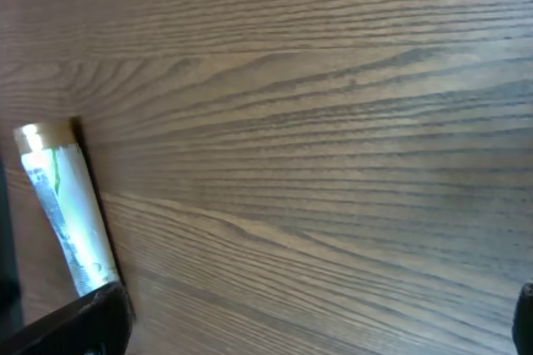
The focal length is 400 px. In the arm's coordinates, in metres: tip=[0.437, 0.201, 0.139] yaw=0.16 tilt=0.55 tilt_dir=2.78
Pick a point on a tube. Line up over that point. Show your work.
Tube: pixel (52, 157)
Spot straight below the gripper: (445, 185)
Offset right in the picture ≈ -0.343 m
Offset up in the picture ≈ -0.008 m (as if seen from straight overhead; perspective puts the point's pixel above the landing spot)
Picture right, in the arm's axes = (cos(yaw), sin(yaw)) = (cos(0.16), sin(0.16)) = (0.987, 0.159)
Picture up, in the arm's axes = (-sin(yaw), cos(yaw)) = (-0.159, 0.987)
Move = offset right * picture right + offset up * picture up = -0.343 * (0.987, 0.159) + (-0.008) * (-0.159, 0.987) = (-0.337, -0.062) m
Target = tip + move = (0.437, 0.201) + (-0.337, -0.062) = (0.100, 0.139) m
Length of the move = sqrt((-0.337)^2 + (-0.062)^2) = 0.343 m
Lined up already (within 0.02 m)? 0.343 >= 0.02, so no
